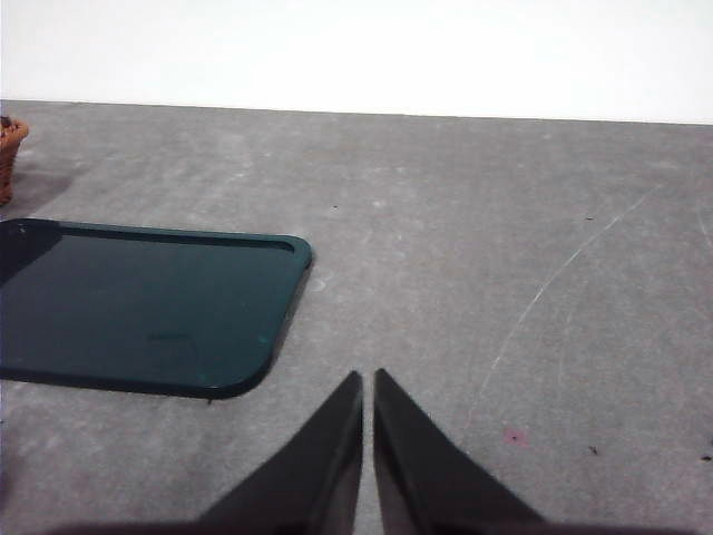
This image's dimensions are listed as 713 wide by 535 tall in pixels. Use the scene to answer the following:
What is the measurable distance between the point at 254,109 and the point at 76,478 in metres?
0.587

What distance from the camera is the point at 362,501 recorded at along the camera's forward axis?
0.727ft

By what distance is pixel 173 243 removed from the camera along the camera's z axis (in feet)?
1.314

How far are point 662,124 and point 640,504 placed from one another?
60.4cm

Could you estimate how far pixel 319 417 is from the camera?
0.096m

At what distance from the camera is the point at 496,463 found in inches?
9.39

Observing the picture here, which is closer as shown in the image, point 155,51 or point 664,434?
point 664,434

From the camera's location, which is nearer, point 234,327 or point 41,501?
point 41,501

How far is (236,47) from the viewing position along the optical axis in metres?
0.679

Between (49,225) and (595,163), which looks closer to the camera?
(49,225)

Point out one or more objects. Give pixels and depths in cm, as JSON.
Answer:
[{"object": "dark tray", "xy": [144, 300], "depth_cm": 33.7}]

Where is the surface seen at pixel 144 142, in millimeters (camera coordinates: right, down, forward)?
(-263, -148, 602)

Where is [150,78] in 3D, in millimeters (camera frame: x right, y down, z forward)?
(-303, -265, 714)

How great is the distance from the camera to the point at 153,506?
0.719 feet

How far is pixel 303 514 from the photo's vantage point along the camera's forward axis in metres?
0.068

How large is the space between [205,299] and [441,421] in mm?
177

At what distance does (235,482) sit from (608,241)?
13.34 inches

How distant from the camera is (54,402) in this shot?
0.267m
